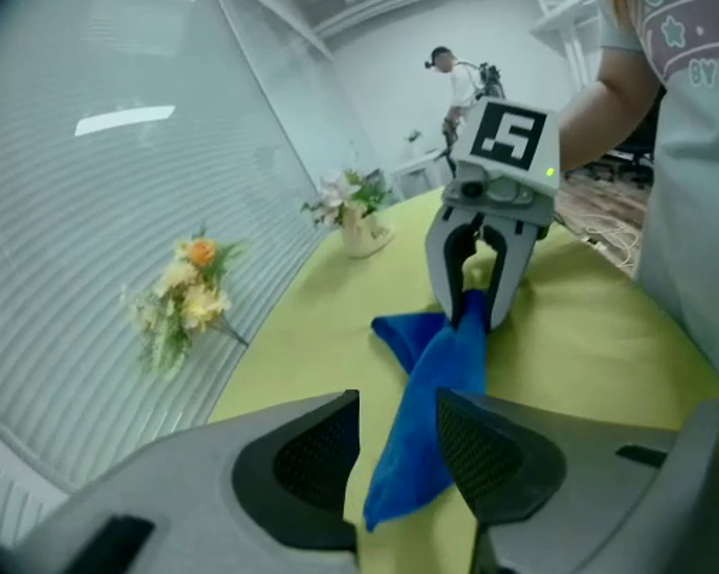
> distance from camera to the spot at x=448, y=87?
Roughly 184.8 cm.
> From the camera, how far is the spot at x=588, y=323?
Close to 12.5 cm.
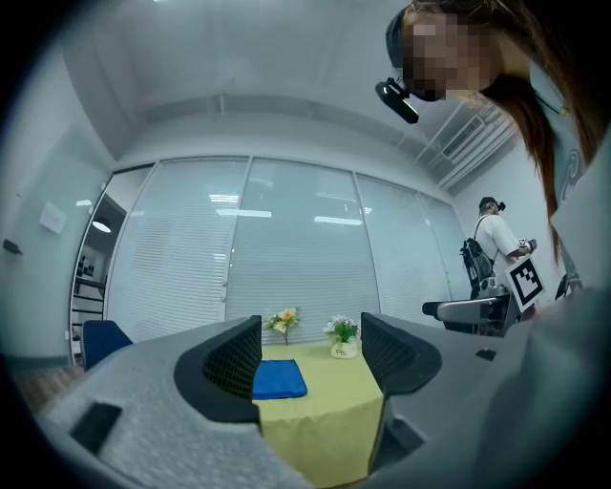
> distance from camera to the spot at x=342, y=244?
Roughly 112.1 cm.
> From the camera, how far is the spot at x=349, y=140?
Close to 177.7 cm.
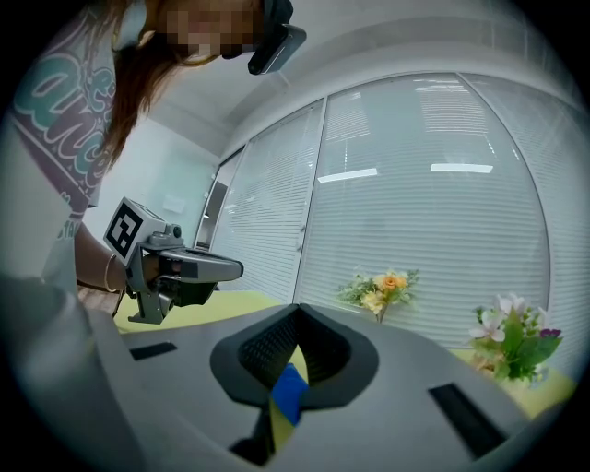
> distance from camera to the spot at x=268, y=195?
Roughly 91.8 cm.
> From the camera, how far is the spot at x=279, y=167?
Close to 94.0 cm.
